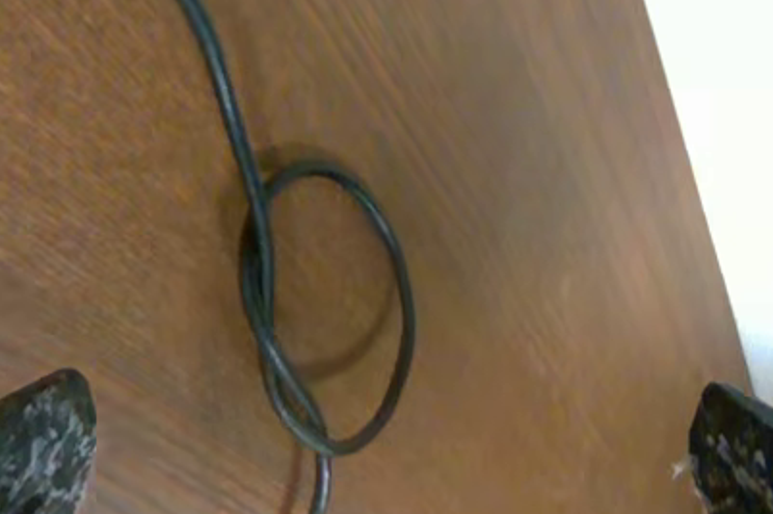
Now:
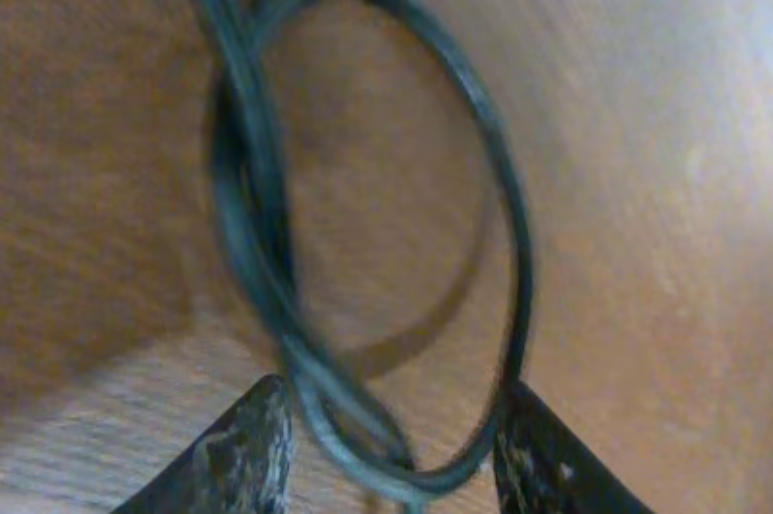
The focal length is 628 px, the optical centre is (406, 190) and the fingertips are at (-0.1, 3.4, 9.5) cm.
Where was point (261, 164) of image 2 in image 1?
[265, 257]
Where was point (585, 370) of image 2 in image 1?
[464, 418]
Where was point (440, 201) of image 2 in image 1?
[365, 288]
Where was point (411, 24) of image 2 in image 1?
[355, 190]
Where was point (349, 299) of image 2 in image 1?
[304, 334]
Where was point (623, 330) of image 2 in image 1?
[498, 395]
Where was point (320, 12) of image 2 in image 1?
[306, 182]
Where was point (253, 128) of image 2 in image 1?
[263, 240]
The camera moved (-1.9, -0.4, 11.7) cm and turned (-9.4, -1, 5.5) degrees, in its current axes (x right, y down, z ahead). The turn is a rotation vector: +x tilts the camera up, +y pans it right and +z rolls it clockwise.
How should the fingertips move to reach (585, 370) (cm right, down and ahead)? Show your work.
Match in image 1: (464, 418)
Lens distortion: small
Corrected for the turn = (464, 418) rotated by (9.4, 1, -5.5) degrees = (488, 301)
Shift in x = 488 - 585 = -97 px
Pixels from centre = 488 - 406 = 82 px
Depth = (focal length × move right - pixels from centre × move ahead) / shift = (628 × (-1.9) - 82 × 11.7) / (-97) = (-1193.2 - 959.4) / (-97) = -2152.6 / (-97) = 22.2 cm
Right of the camera = (x - centre x) × depth / focal length = (585 - 406) × 22.2 / 628 = 6.3 cm
Down from the camera = (y - centre y) × depth / focal length = (370 - 190) × 22.2 / 628 = 6.4 cm
Offset = (right, down, depth) - fingertips = (6.3, 6.4, 22.2) - (-0.1, 3.4, 9.5) = (6.4, 3.0, 12.7) cm
Between the fingers? no
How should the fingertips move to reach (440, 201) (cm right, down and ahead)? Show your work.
Match in image 1: (365, 288)
Lens distortion: small
Corrected for the turn = (365, 288) rotated by (9.4, 1, -5.5) degrees = (381, 187)
Shift in x = 381 - 440 = -59 px
Pixels from centre = 381 - 406 = -25 px
Depth = (focal length × move right - pixels from centre × move ahead) / shift = (628 × (-1.9) - (-25) × 11.7) / (-59) = (-1193.2 - (-292.5)) / (-59) = -900.7 / (-59) = 15.3 cm
Right of the camera = (x - centre x) × depth / focal length = (440 - 406) × 15.3 / 628 = 0.8 cm
Down from the camera = (y - centre y) × depth / focal length = (201 - 190) × 15.3 / 628 = 0.3 cm
Offset = (right, down, depth) - fingertips = (0.8, 0.3, 15.3) - (-0.1, 3.4, 9.5) = (0.9, -3.1, 5.8) cm
Between the fingers? no
